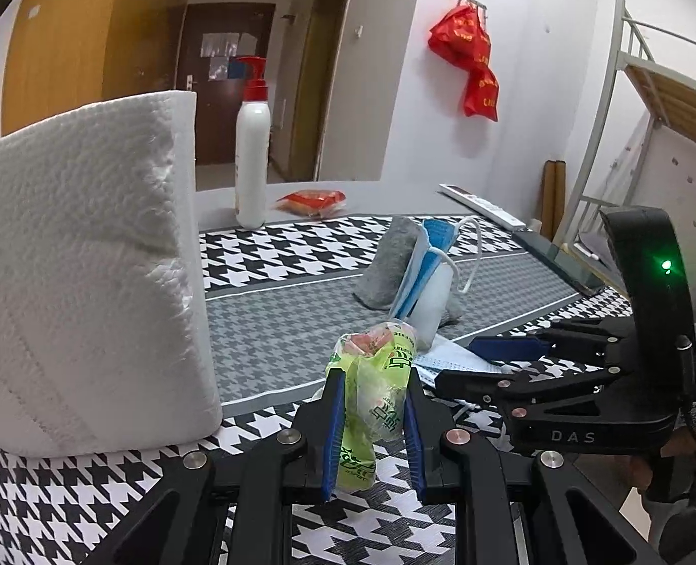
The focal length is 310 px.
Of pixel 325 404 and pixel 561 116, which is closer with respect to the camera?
pixel 325 404

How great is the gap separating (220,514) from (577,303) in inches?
16.11

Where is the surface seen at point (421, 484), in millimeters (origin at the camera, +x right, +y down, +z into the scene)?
(18, 50, 64)

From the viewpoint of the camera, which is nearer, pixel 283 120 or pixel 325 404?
pixel 325 404

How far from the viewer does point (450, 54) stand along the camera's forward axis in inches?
43.02

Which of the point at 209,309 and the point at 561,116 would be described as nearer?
the point at 209,309

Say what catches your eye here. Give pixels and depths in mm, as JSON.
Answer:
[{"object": "green tissue packet", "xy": [375, 390], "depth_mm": 99}, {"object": "tabletop", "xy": [279, 329], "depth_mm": 225}]

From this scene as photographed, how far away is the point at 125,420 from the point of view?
110mm

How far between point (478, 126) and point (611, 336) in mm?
1670

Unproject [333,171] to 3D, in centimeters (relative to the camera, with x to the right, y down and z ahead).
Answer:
(-10.1, -70.9, 191.0)

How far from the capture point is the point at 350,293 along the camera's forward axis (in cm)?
27.3

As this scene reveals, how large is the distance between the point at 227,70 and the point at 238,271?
3709mm

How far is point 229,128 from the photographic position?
3.20 metres

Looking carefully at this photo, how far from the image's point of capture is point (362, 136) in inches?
60.06

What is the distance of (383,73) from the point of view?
1.25 m

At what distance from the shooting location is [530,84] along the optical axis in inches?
54.45

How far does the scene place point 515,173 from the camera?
1765mm

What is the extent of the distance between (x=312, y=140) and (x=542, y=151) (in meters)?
1.94
